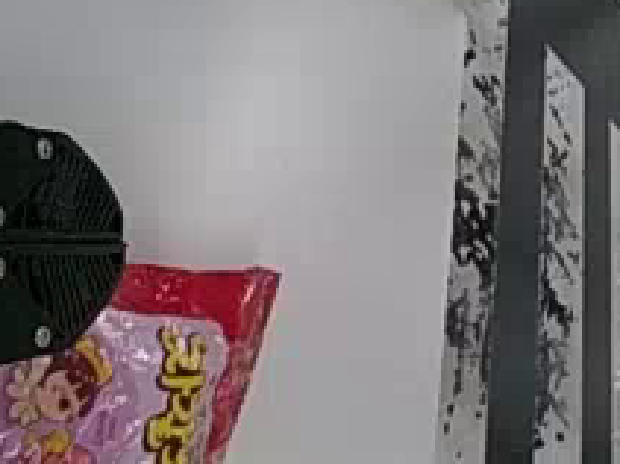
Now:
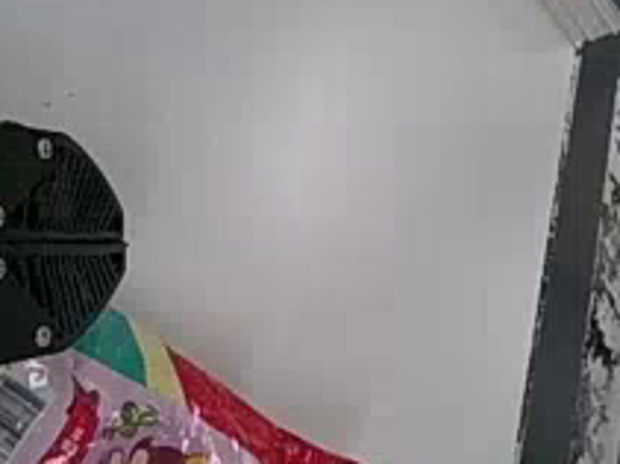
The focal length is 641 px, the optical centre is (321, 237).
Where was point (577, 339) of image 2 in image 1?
[531, 300]
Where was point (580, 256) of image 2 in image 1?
[524, 224]
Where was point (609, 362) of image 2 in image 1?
[564, 319]
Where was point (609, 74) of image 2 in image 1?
[536, 41]
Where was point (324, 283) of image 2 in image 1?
[230, 247]
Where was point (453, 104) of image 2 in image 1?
[345, 74]
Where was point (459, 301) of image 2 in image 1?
[369, 256]
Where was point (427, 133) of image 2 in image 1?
[321, 103]
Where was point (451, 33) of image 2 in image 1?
[336, 9]
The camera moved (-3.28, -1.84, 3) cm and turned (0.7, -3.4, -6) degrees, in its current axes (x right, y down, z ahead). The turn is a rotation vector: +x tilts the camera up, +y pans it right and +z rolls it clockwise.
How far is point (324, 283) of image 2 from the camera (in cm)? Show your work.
Match in image 1: (230, 247)
Lens distortion: small
With the camera's turn undone = (230, 247) rotated by (-0.7, 3.4, 6) degrees = (267, 247)
Shift in x = 267 - 324 = -57 px
Pixels from centre = 267 - 321 = -54 px
Depth = (focal length * move right - pixels from centre * move ahead) / shift = (641 * (-3.28) - (-54) * 3) / (-57) = (-2102.48 - (-162)) / (-57) = -1940.48 / (-57) = 34.0 cm
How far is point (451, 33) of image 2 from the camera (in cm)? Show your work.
Match in image 1: (336, 9)
Lens distortion: small
With the camera's turn undone = (336, 9) rotated by (-0.7, 3.4, 6) degrees = (397, 22)
Shift in x = 397 - 451 = -54 px
Pixels from centre = 397 - 321 = 76 px
Depth = (focal length * move right - pixels from centre * move ahead) / shift = (641 * (-3.28) - 76 * 3) / (-54) = (-2102.48 - 228) / (-54) = -2330.48 / (-54) = 43.2 cm
